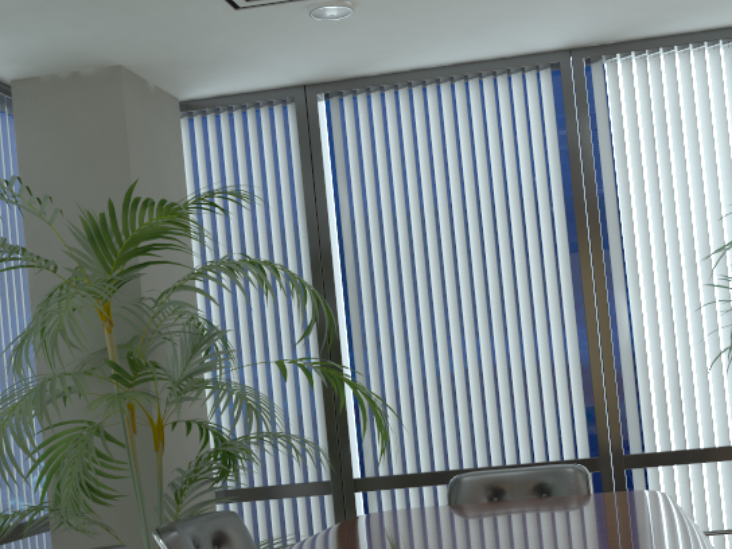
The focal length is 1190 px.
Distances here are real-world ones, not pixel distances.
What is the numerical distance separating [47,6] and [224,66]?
50.7 inches

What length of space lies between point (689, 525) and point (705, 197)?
10.5ft

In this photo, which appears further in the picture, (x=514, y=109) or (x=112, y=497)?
(x=514, y=109)

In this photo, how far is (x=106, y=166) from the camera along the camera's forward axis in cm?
619

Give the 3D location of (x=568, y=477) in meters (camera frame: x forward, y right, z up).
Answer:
(5.17, 0.90, -0.90)

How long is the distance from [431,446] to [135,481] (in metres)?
2.15

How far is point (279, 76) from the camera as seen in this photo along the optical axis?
6.67 m

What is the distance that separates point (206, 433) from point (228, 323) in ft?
4.91

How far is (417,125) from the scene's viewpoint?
22.5 ft

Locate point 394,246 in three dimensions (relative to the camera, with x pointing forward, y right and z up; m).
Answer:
(6.80, 0.17, 0.16)

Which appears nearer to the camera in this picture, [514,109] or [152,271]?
[152,271]

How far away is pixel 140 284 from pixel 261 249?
1.06m

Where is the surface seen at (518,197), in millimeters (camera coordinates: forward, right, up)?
(6669, 860, 434)

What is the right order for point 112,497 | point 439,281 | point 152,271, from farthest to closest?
1. point 439,281
2. point 152,271
3. point 112,497

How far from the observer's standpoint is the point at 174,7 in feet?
17.7

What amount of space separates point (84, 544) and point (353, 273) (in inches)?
81.9

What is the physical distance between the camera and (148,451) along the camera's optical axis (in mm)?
6040

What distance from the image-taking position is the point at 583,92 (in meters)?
6.55

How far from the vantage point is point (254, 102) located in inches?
274

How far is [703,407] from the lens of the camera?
6.39 m

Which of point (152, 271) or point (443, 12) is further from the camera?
point (152, 271)

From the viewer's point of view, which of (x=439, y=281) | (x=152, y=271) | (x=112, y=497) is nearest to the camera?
(x=112, y=497)

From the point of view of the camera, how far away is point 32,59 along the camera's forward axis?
19.7 feet
